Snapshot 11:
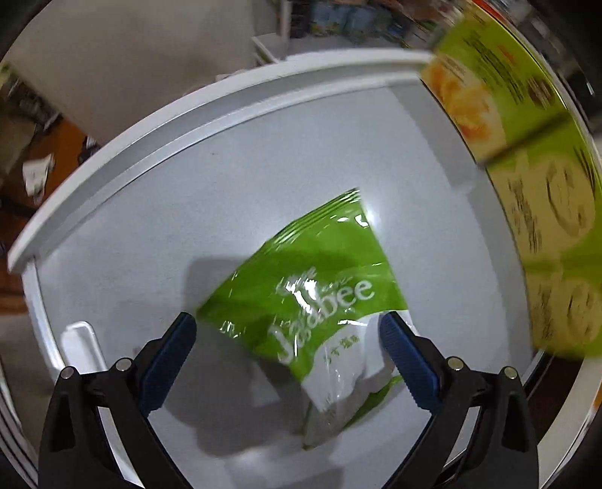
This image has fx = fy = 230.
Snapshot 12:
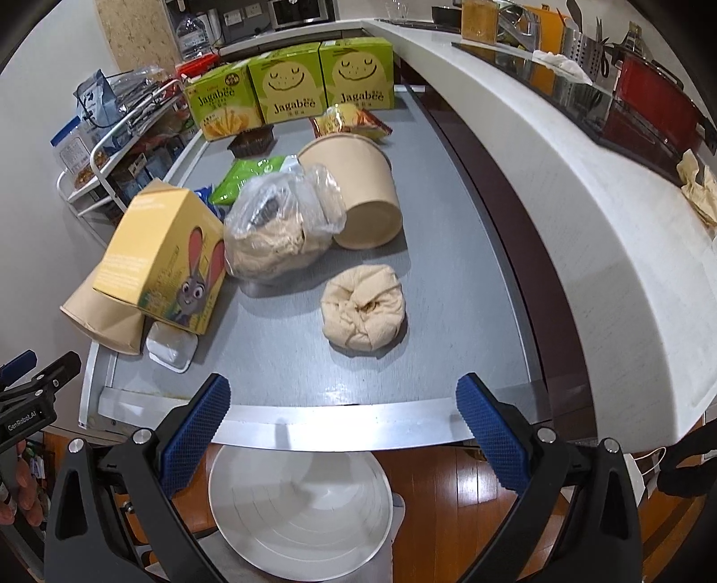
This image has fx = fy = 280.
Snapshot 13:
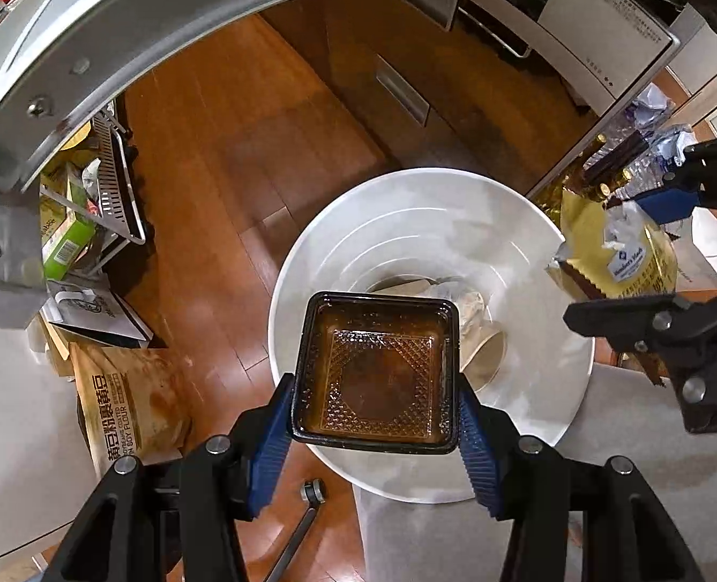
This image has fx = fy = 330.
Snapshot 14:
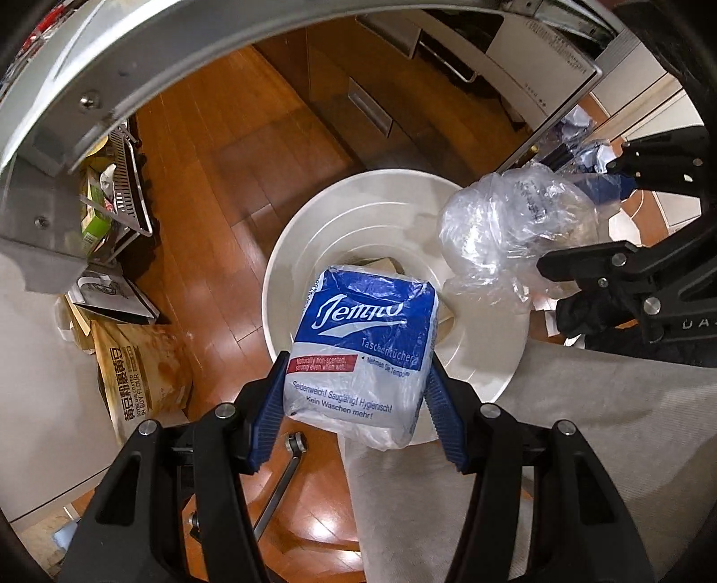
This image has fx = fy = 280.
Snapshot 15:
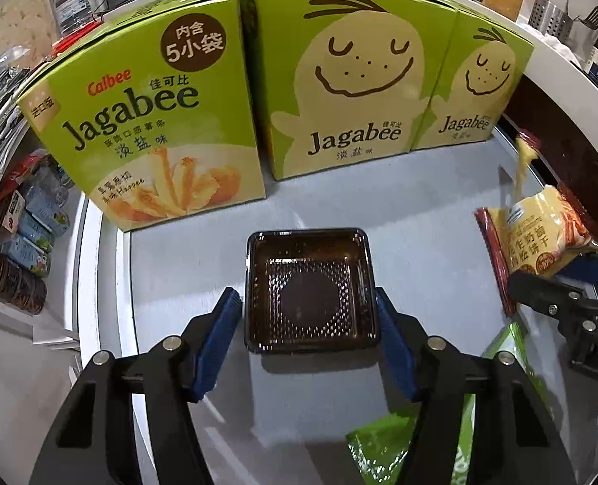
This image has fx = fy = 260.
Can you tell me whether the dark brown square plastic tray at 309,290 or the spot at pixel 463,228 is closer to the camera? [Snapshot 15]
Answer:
the dark brown square plastic tray at 309,290
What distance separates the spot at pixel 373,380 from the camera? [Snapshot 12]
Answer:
approx. 17 centimeters
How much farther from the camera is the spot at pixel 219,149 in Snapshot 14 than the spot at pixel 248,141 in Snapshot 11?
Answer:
63 centimeters
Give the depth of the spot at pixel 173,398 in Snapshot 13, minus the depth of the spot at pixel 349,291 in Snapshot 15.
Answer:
53 centimeters
